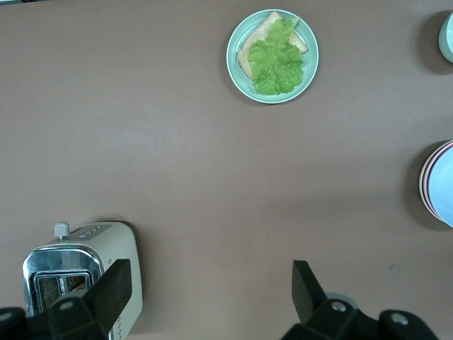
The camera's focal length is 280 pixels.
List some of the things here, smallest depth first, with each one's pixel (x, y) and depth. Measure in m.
1. white silver toaster: [73, 261]; 0.494 m
2. bread slice: [260, 33]; 0.585 m
3. green lettuce leaf: [275, 63]; 0.587 m
4. mint green plate: [241, 80]; 0.607 m

